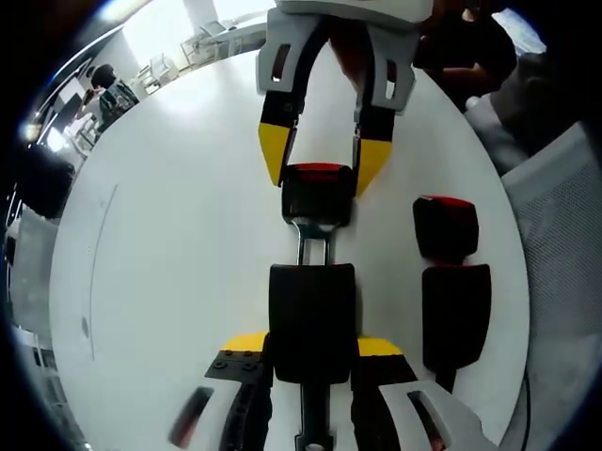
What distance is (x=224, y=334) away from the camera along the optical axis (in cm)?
12.7

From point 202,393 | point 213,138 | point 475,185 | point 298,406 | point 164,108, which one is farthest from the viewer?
point 164,108

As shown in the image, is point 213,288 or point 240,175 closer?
point 213,288

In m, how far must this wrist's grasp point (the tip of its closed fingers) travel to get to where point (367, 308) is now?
0.039

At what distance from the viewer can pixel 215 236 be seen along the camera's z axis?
0.152 meters

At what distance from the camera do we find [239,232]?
0.152 metres

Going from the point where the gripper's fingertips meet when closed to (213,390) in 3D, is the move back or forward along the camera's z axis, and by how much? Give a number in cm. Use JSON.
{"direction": "back", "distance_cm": 6.6}

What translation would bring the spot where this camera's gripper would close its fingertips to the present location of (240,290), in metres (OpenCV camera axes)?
(-0.056, -0.021, 0.022)

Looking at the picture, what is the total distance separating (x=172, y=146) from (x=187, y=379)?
270 millimetres

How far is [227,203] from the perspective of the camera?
16.1cm

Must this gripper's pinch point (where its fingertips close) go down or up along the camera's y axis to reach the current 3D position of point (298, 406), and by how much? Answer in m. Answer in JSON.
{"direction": "down", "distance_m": 0.063}

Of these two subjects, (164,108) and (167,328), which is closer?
(167,328)

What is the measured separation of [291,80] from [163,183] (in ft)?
0.602

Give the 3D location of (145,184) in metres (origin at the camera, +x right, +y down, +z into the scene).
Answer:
(-0.211, -0.071, 0.181)

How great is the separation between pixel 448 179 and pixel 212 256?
0.751 ft

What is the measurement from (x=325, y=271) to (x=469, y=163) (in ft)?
0.705

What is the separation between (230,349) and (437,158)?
9.34 inches

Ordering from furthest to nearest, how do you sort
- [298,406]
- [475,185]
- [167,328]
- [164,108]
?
[164,108], [475,185], [167,328], [298,406]

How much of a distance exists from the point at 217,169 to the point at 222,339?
0.510 ft

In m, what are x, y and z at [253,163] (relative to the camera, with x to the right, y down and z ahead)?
(-0.055, -0.073, 0.174)

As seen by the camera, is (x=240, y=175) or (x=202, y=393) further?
(x=240, y=175)

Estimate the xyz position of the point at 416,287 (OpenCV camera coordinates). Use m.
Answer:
(0.078, 0.035, 0.131)

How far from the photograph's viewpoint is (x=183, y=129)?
0.208 meters

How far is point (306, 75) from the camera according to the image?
0.307 feet

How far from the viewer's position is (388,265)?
0.138 meters

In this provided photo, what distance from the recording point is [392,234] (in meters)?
0.145

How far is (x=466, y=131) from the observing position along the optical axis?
18.5cm
